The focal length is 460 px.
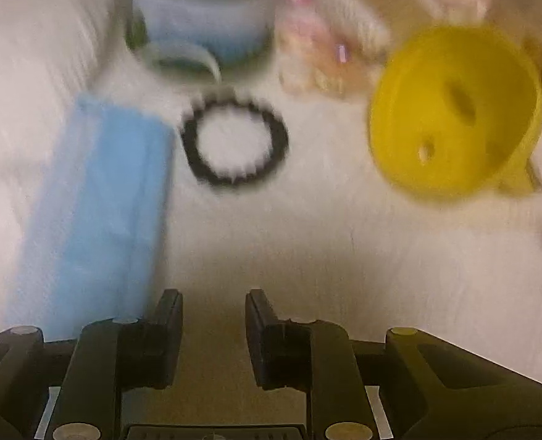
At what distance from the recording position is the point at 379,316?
202 millimetres

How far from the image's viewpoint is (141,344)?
9.4cm

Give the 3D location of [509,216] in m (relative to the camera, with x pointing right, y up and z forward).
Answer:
(0.144, 0.000, 0.249)

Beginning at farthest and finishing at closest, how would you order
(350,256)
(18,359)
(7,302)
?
(350,256) > (7,302) > (18,359)

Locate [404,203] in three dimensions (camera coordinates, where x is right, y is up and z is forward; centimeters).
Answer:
(6.9, 0.8, 23.3)

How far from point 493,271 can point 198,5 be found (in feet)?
0.66

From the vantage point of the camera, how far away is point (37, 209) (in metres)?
0.17

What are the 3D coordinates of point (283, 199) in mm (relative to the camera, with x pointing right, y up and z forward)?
(6, 10, 220)

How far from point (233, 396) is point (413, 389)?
110 mm

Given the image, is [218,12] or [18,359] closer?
[18,359]

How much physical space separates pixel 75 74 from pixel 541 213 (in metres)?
0.28

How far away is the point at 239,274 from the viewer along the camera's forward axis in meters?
0.20

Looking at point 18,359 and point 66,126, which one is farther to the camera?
point 66,126

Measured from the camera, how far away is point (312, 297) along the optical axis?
20.0 centimetres

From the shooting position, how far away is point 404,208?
0.23 m

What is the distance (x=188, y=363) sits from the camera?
0.17 meters

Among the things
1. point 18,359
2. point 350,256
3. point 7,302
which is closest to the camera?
point 18,359

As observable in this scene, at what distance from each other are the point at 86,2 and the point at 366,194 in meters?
0.18

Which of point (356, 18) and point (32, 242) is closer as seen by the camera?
point (32, 242)

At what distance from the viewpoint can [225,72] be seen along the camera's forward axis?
217mm

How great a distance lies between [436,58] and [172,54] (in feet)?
0.43

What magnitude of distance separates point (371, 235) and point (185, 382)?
0.362ft

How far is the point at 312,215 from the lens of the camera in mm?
218
